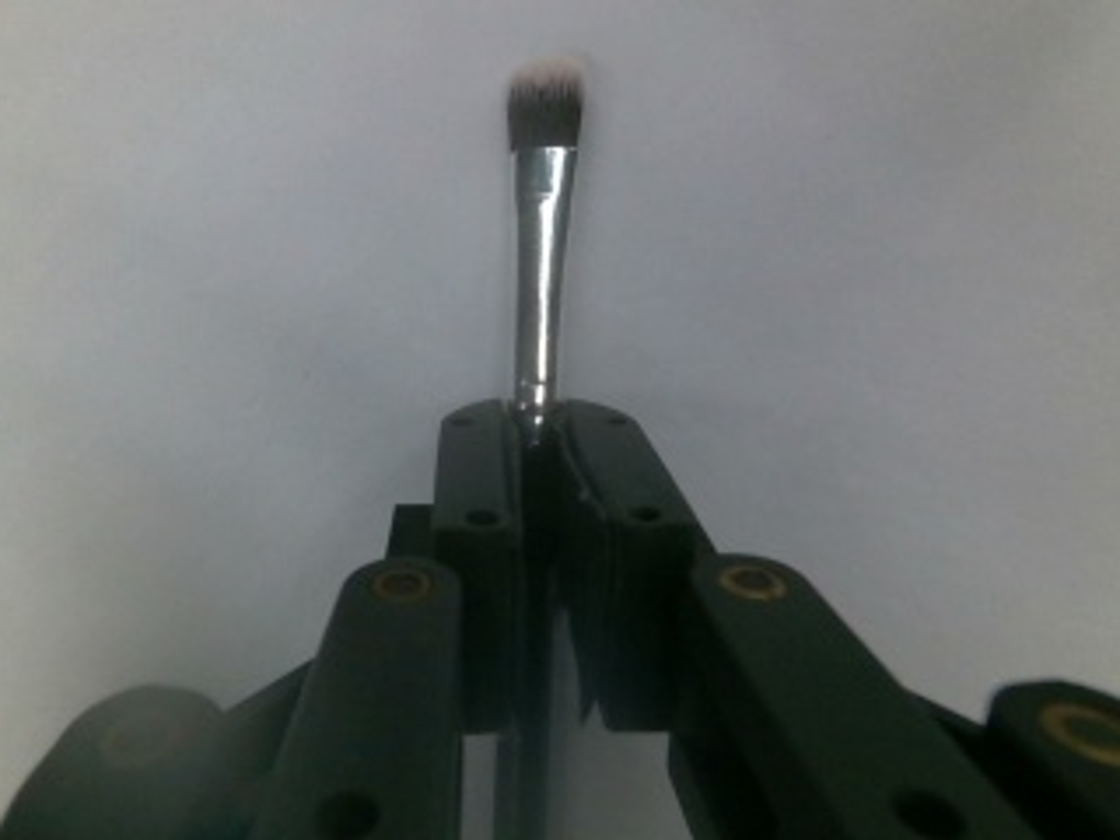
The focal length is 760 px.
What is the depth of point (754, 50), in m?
0.102
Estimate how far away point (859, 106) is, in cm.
10.2
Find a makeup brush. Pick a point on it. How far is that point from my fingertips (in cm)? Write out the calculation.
Where the fingertips would meet: at (528, 463), depth ≈ 11.2 cm
Makeup brush: at (544, 110), depth ≈ 10.3 cm
Forward = object depth - fingertip depth = 10.3 - 11.2 = -0.9 cm
Right of the fingertips ≈ 0.2 cm
Down from the fingertips ≈ -4.8 cm
Total distance = sqrt(forward^2 + right^2 + down^2) = sqrt((-0.9)^2 + 0.2^2 + (-4.8)^2) = 4.9 cm
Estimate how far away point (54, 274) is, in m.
0.108
